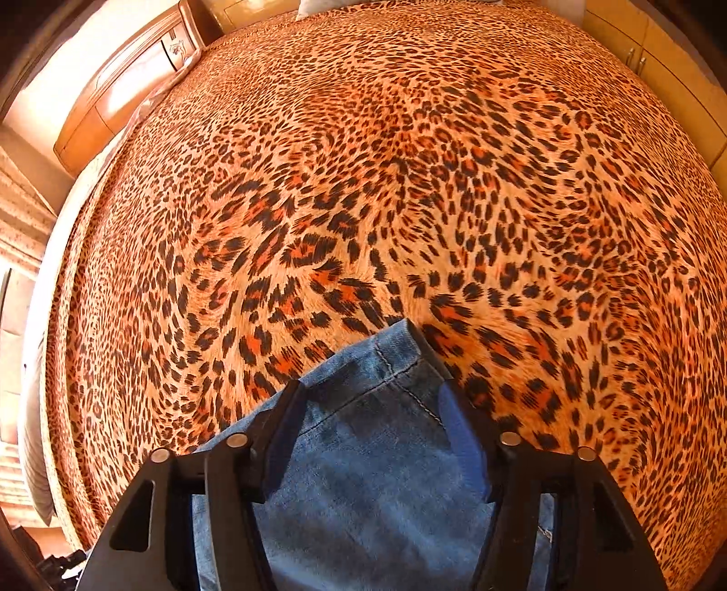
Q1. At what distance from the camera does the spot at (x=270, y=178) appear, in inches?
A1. It's 7.0 inches away.

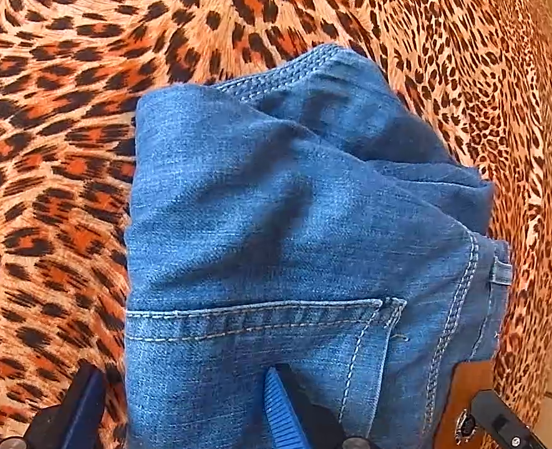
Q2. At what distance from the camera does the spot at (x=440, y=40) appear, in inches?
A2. It's 8.8 inches away.

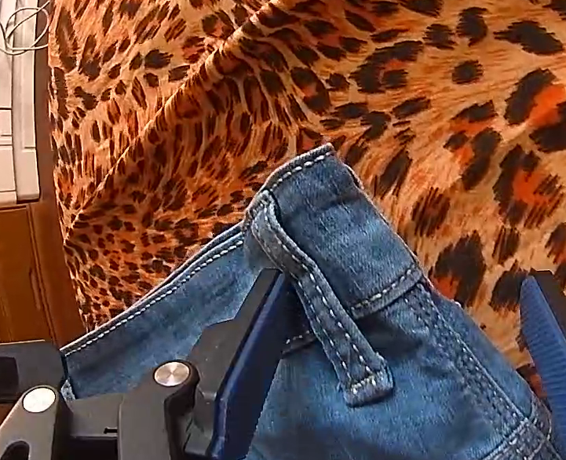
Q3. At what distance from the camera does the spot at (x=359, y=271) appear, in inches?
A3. It's 4.7 inches away.

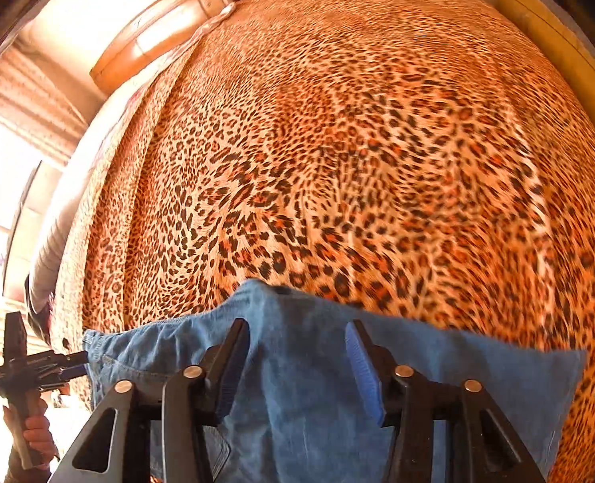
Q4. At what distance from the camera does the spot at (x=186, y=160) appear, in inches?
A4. It's 13.4 inches away.

